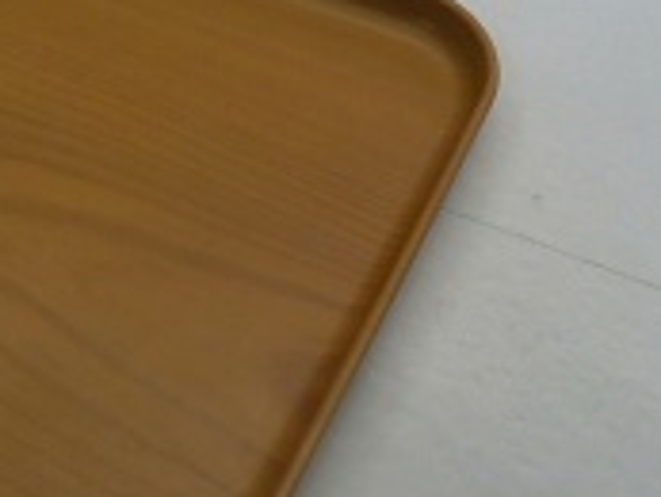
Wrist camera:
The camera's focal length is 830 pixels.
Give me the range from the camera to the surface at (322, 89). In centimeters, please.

23.6

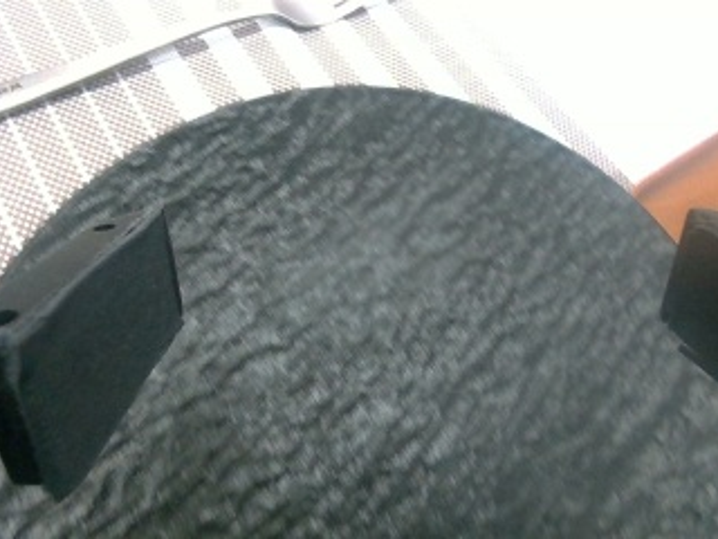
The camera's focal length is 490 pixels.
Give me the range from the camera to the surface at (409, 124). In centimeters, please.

16.1

